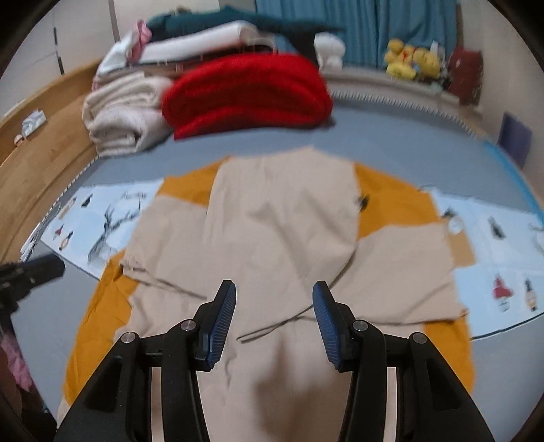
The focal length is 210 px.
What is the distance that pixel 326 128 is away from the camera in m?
0.622

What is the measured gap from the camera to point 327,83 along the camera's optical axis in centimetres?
87.4

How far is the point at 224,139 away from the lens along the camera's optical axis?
0.644m

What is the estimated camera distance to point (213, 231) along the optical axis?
1.107 feet

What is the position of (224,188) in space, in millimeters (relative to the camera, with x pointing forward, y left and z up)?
(373, 89, 78)

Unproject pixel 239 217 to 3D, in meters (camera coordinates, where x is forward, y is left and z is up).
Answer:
(0.344, 0.056, 0.023)

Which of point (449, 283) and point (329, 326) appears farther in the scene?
point (449, 283)

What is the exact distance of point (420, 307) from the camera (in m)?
0.220

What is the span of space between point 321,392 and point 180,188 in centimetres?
44.4

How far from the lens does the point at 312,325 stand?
0.764 feet

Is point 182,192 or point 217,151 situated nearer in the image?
point 182,192

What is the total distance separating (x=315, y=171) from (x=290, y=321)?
0.263 m

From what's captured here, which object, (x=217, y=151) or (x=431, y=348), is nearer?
(x=431, y=348)

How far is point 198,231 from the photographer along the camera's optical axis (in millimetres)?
338

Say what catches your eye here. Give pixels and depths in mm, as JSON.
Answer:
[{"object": "grey bed", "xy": [391, 150], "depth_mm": 506}, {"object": "folded red blanket", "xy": [248, 92], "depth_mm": 534}]

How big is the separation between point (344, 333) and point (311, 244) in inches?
8.42

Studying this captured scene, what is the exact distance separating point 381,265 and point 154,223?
15.03 inches

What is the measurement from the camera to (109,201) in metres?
0.449
